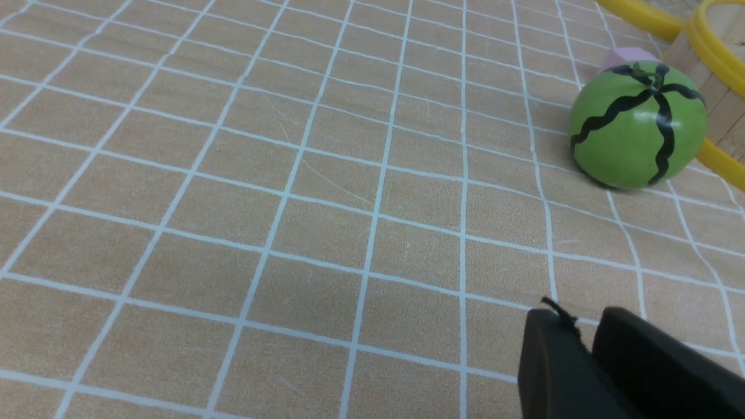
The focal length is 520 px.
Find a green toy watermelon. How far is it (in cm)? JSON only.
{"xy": [637, 130], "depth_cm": 29.0}
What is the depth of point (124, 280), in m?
0.217
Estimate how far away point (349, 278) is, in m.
0.243
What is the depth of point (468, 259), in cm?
26.7
